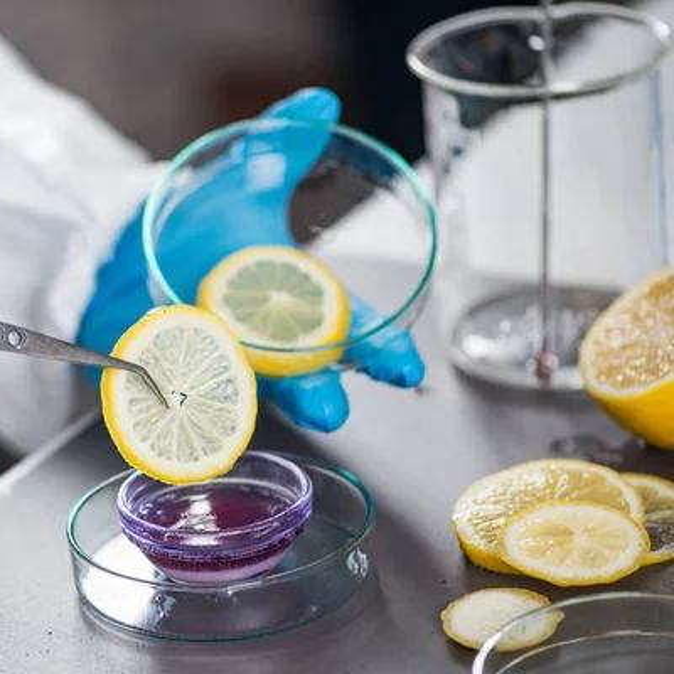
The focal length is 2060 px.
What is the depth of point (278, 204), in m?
0.833
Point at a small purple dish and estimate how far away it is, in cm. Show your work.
Location: (218, 519)
Edges: (125, 534), (310, 506)
Span in pixels = √((310 − 125)² + (534 − 506)²) = 187 px
True span ≈ 6.2 cm
Distance from the camera = focal length × true span ÷ span in pixels = 2060 × 6.2 ÷ 187 = 68.3 cm
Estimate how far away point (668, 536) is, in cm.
67.6
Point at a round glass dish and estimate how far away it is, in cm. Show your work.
Location: (223, 604)
Edges: (74, 583), (364, 553)
Span in pixels = √((364 − 74)² + (583 − 553)²) = 292 px
True span ≈ 9.5 cm
Distance from the camera = focal length × true span ÷ span in pixels = 2060 × 9.5 ÷ 292 = 67.0 cm
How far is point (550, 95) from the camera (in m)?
0.774
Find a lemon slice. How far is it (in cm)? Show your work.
Location: (531, 492)
Edges: (454, 524), (620, 476)
Span in pixels = √((620 − 454)² + (524 − 476)²) = 173 px
True span ≈ 5.9 cm
Distance from the camera = focal length × true span ÷ span in pixels = 2060 × 5.9 ÷ 173 = 70.3 cm
